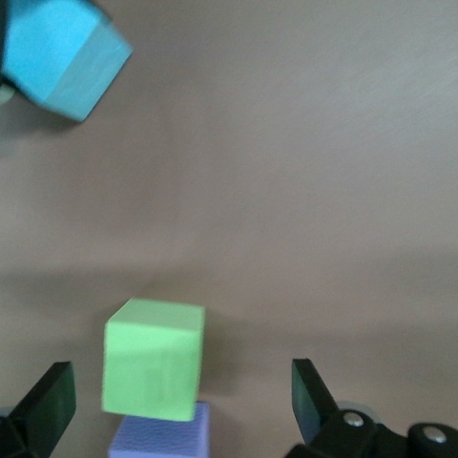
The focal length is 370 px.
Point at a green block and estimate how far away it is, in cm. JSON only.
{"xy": [153, 336], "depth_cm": 20.9}
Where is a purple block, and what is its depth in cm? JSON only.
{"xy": [142, 438], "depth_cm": 23.5}
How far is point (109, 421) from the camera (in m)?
0.301
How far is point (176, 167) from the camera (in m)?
0.266
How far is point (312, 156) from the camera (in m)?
0.257
